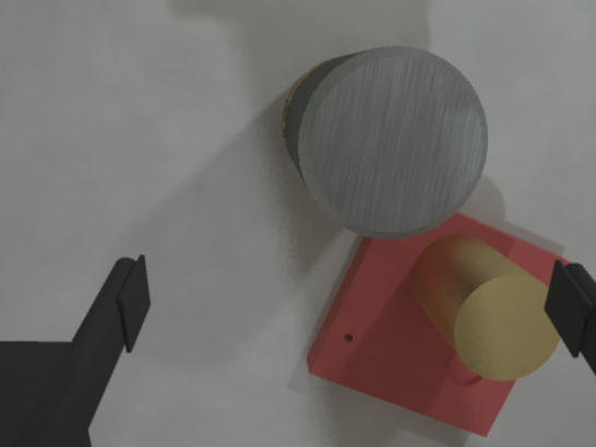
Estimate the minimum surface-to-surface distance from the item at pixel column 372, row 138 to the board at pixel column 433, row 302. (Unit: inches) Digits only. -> 0.2
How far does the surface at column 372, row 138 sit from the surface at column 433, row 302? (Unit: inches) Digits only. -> 4.4
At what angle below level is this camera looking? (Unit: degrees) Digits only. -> 75
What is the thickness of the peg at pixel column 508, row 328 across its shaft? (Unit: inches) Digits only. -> 2.0
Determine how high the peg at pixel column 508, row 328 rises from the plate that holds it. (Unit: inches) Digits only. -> 2.7
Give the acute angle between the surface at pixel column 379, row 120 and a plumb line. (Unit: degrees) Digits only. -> 90
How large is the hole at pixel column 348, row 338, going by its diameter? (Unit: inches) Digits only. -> 0.2
